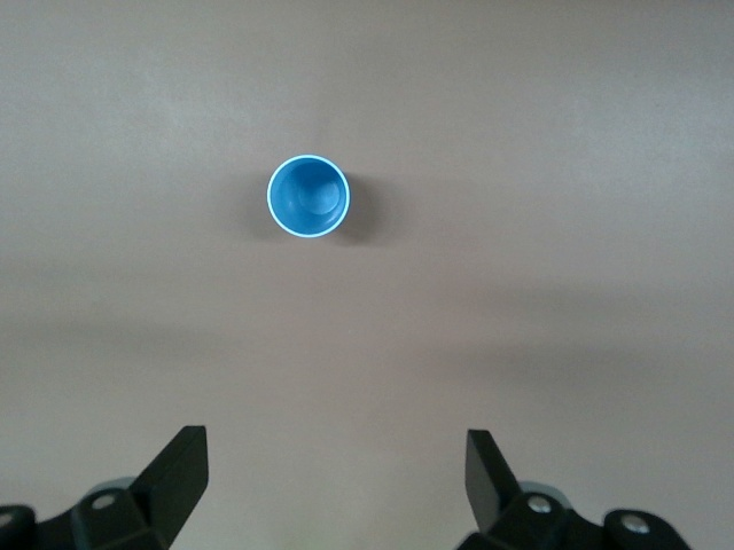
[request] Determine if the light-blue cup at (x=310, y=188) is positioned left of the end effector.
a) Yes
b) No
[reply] a) Yes
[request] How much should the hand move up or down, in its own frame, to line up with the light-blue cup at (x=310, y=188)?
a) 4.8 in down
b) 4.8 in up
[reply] b) 4.8 in up
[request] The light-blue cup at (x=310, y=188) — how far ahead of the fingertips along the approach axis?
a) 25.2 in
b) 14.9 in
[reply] b) 14.9 in
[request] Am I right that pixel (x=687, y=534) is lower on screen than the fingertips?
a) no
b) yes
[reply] b) yes
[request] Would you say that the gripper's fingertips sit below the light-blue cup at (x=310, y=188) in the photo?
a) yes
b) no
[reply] a) yes
